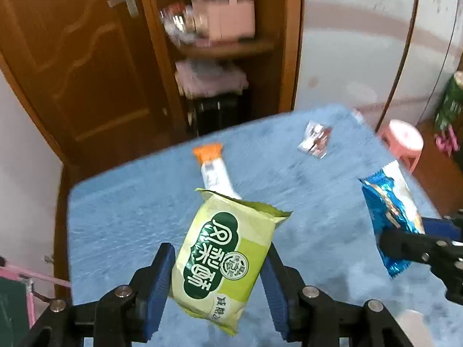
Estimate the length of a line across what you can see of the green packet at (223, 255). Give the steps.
Physical span ≈ 3.9 cm
Opposite edges: (185, 238), (259, 272)
Apparent span = √((259 - 185)² + (272 - 238)²) = 81 px
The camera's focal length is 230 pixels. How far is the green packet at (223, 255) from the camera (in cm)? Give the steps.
Distance from the camera = focal length · physical span / apparent span = 230 · 3.9 / 81 = 11.1 cm
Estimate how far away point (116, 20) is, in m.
0.82
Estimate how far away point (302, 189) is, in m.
0.35
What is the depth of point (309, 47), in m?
0.61
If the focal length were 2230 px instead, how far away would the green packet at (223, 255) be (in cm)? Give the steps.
Distance from the camera = focal length · physical span / apparent span = 2230 · 3.9 / 81 = 107.4 cm
